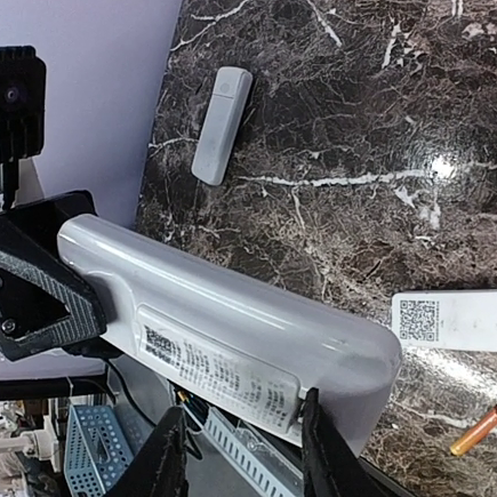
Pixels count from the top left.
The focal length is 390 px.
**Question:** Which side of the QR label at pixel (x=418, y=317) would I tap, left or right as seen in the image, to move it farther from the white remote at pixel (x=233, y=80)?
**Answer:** Left

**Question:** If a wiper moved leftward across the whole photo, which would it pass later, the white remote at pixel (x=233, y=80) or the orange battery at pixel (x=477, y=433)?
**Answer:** The white remote

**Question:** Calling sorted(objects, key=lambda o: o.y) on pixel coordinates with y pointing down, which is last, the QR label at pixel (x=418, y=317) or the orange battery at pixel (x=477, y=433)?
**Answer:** The orange battery

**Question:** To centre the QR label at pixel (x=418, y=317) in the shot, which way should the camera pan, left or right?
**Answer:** Right

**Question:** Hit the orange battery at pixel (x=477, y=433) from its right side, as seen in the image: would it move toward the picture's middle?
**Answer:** Yes

